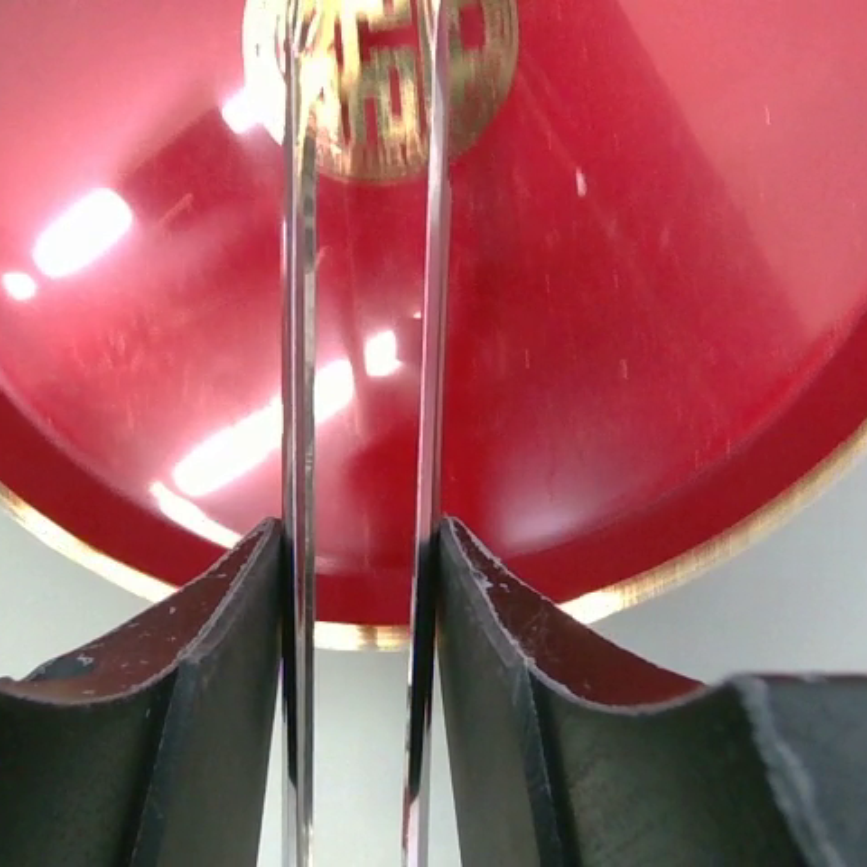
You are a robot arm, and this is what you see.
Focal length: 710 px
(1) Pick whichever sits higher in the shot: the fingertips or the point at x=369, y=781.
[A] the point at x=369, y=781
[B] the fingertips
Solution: [B]
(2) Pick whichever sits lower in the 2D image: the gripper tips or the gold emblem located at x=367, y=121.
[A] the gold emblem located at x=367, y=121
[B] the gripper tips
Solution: [B]
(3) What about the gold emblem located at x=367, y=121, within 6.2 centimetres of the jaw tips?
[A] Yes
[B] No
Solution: [B]
